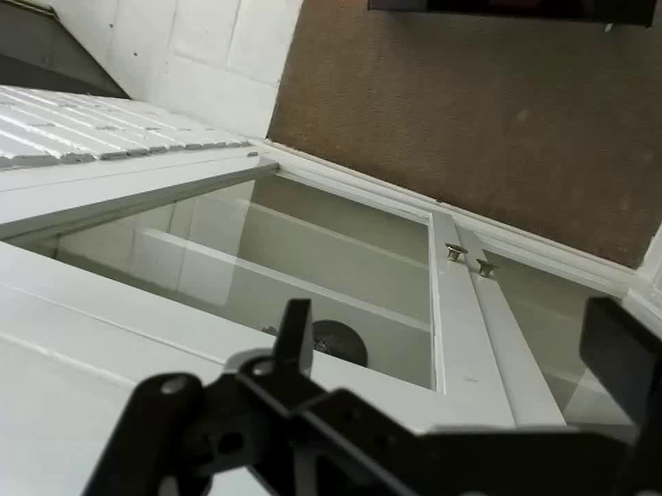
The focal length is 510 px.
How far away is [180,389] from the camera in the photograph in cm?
10.7

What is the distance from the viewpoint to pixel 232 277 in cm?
57.4

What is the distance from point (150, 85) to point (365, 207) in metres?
0.71

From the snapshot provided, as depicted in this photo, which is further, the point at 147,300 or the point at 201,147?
the point at 201,147

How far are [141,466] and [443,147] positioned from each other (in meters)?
1.31

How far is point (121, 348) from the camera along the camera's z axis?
300 millimetres

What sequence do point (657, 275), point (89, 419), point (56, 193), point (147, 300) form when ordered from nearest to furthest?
point (89, 419), point (147, 300), point (56, 193), point (657, 275)

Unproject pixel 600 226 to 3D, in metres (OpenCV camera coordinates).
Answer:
(0.708, -0.057, 1.298)

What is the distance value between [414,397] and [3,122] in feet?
2.13

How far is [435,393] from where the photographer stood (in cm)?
36.4

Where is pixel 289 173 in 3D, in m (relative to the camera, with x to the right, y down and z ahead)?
(-0.099, -0.178, 1.221)

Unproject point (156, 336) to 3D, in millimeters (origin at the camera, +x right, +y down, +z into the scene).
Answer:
(-110, 56, 325)

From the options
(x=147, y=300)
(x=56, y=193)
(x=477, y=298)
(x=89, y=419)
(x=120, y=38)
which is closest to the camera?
(x=89, y=419)

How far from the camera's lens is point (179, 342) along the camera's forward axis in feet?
1.07

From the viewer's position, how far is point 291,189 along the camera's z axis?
1105 mm

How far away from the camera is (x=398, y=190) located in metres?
1.35

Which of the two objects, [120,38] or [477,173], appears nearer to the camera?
[477,173]

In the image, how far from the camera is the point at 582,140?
124.6 centimetres

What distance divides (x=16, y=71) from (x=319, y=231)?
86.2cm

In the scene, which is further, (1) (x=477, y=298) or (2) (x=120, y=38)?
(2) (x=120, y=38)

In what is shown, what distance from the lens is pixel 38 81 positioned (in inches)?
49.30

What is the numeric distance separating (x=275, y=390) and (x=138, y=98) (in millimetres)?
1498

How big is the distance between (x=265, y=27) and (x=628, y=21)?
2.829 feet
